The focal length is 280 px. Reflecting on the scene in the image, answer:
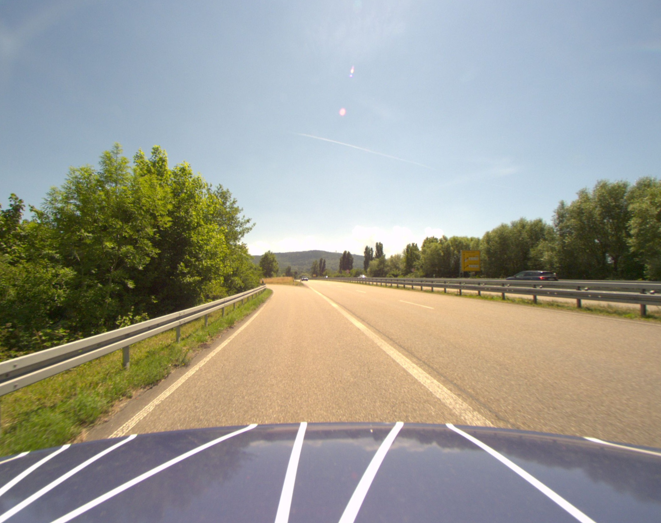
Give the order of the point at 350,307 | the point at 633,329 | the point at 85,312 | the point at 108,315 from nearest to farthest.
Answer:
1. the point at 85,312
2. the point at 108,315
3. the point at 633,329
4. the point at 350,307

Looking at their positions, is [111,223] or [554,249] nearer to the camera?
[111,223]

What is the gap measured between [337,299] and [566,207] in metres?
30.5

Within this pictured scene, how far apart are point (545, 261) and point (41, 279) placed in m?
47.2

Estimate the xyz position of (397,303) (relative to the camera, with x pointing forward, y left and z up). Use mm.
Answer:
(15656, -3539, -2299)

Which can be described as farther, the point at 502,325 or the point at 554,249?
the point at 554,249

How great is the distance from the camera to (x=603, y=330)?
822cm

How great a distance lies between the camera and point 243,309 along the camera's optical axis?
13.3 meters

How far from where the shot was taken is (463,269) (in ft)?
153

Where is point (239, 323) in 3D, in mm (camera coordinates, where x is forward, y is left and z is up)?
(9595, 3257, -2168)

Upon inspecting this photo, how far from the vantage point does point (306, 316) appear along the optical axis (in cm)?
1130

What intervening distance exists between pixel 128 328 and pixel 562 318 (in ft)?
45.0

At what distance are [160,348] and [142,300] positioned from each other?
3846 millimetres

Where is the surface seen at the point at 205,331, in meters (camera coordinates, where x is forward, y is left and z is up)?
(7.64, 3.58, -1.98)

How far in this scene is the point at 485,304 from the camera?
14.7 metres

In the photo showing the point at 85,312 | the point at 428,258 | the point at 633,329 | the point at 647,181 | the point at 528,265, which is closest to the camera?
the point at 85,312

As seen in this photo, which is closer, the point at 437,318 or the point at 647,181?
the point at 437,318

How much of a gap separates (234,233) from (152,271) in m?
10.8

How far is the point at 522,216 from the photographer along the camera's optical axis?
1808 inches

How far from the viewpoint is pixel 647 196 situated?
28.1 metres

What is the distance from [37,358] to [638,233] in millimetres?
35210

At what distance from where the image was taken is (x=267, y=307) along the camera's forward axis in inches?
577

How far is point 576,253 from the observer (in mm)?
30951
